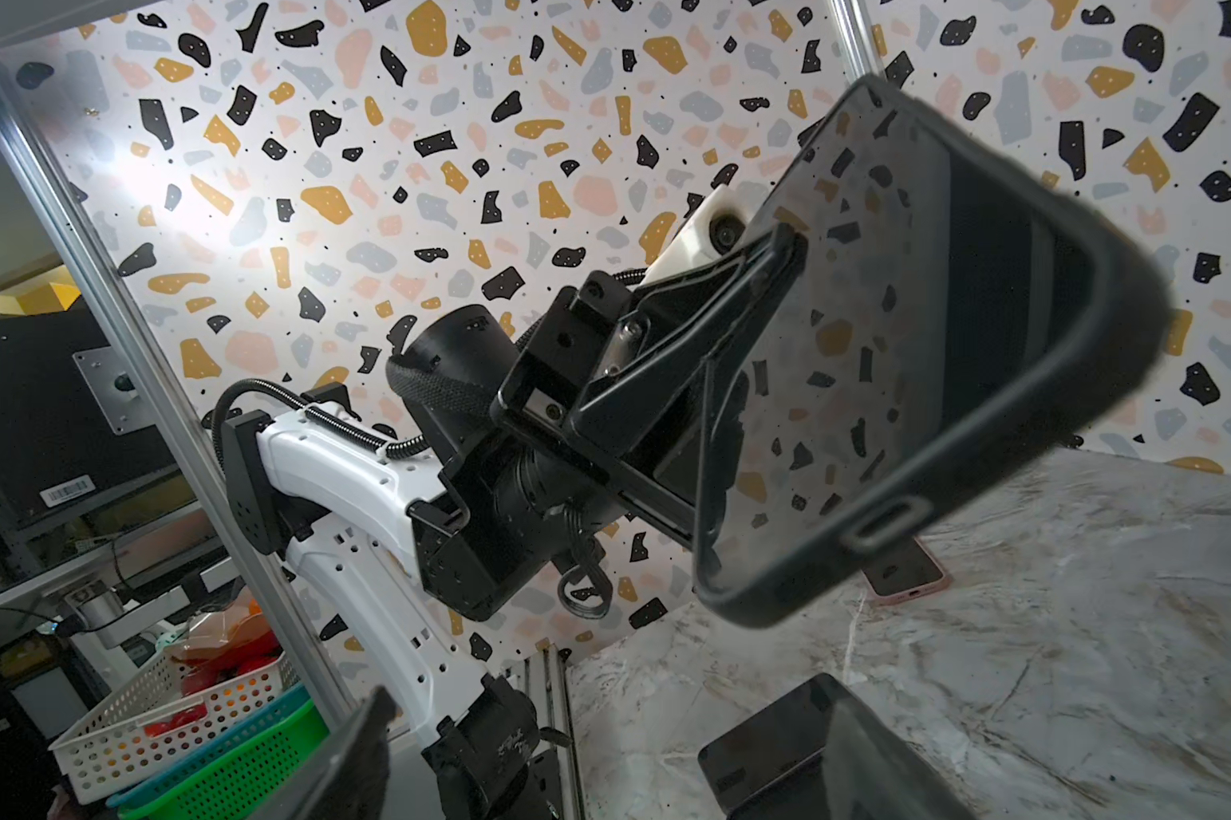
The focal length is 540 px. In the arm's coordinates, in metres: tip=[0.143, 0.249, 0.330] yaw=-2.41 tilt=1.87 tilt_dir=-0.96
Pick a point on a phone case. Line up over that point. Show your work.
Phone case: pixel (889, 528)
Where the gripper would land: below the image
Error right in the image ≈ 0.051 m
Error up in the image ≈ -0.019 m, after correcting for the viewing angle (in raw pixels, the point is above the landing spot)
Image right, in the arm's axes = (cos(yaw), sin(yaw)) = (cos(-2.41), sin(-2.41)) = (-0.744, -0.668)
Image up, in the arm's axes = (-sin(yaw), cos(yaw)) = (0.668, -0.744)
Move = error right * image right + error up * image up = 0.051 * (-0.744, -0.668) + (-0.019) * (0.668, -0.744) = (-0.051, -0.020) m
Target = tip + move = (0.143, 0.249) + (-0.051, -0.020) = (0.092, 0.229) m
Distance to move = sqrt((-0.051)^2 + (-0.020)^2) = 0.055 m
Lined up to begin with (within 0.02 m)? 0.055 >= 0.02, so no
